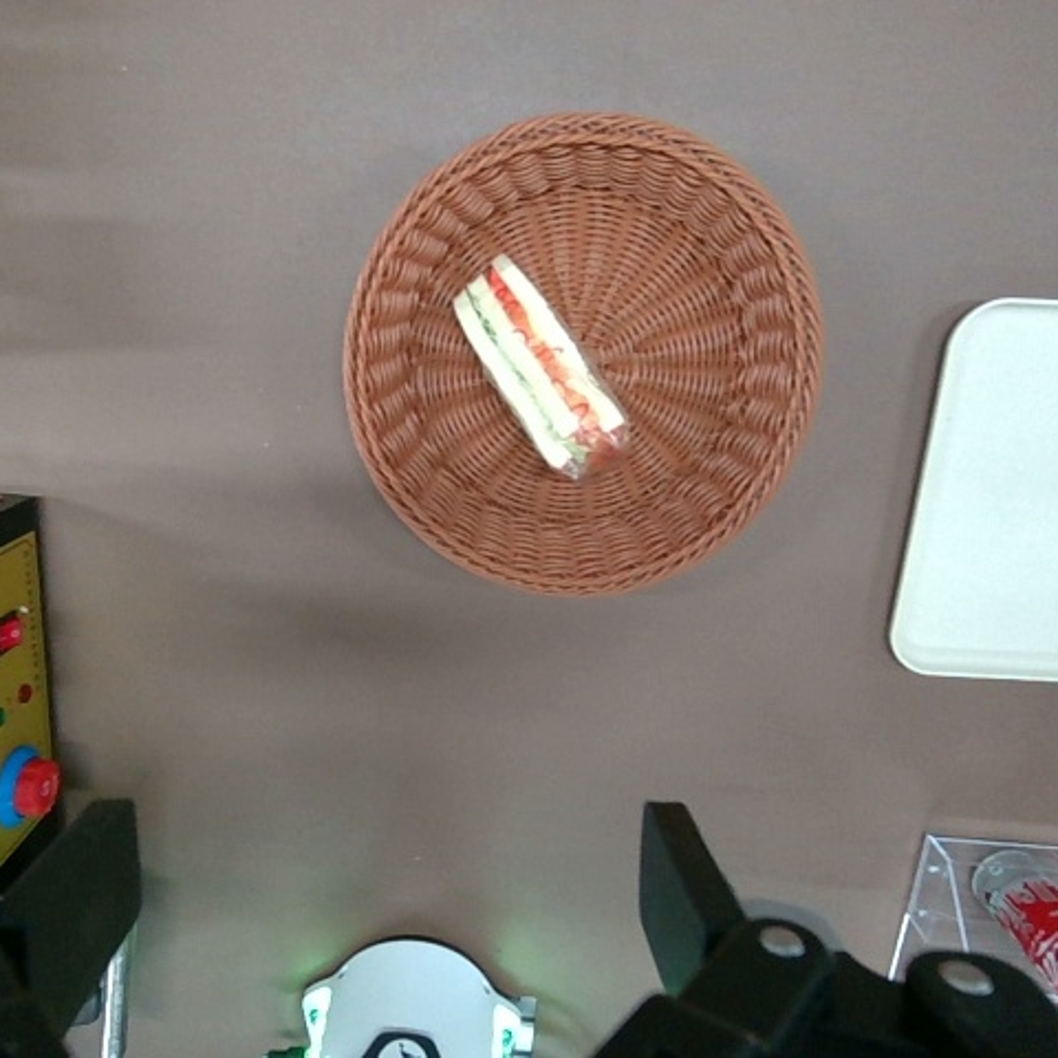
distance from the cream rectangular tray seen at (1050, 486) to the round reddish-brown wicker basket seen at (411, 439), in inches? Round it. 17in
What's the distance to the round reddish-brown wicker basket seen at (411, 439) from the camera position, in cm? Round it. 58cm
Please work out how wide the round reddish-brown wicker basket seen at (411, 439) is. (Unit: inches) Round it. 11in
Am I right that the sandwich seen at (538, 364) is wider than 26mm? yes
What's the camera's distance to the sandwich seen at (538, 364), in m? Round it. 0.49m
